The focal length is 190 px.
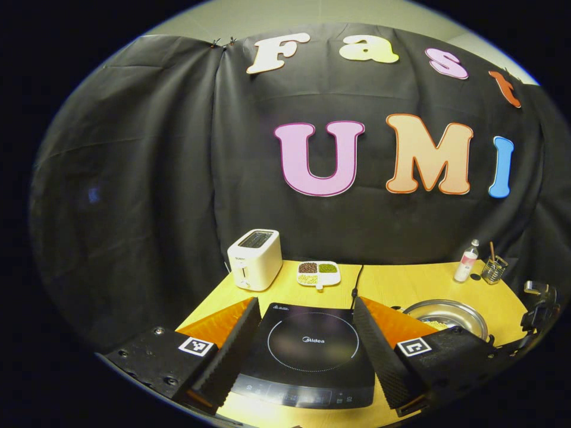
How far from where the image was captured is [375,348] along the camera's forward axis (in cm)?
7.1

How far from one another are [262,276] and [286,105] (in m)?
0.670

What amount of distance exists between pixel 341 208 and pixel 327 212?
0.053 metres

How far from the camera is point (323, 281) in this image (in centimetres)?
59.1

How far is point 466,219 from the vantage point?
0.491 meters

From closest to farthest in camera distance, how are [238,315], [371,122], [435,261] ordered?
[238,315] < [371,122] < [435,261]

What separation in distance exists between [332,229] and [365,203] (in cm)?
16.5

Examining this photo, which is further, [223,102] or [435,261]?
[223,102]

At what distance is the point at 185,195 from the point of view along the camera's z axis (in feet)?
2.194

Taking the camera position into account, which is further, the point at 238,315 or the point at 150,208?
the point at 150,208

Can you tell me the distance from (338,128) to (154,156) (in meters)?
0.653

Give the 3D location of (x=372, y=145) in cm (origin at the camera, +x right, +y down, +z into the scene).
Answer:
(27.8, -25.9, 54.2)

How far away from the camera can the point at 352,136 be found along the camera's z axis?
1.811 ft

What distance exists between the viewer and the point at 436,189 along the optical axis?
0.509 metres

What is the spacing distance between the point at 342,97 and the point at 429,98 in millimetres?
316

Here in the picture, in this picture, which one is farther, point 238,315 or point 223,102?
point 223,102

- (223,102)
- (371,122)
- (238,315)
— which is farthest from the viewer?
(223,102)

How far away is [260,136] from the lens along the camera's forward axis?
2.178 ft

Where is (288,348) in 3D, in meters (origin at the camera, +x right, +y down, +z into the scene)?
(-0.005, 0.312, 0.297)

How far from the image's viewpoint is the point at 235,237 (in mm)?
795

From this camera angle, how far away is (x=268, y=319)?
39.3 cm

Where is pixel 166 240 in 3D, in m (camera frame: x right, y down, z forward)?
(-0.455, 0.109, 0.615)

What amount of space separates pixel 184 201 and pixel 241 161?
0.284 m
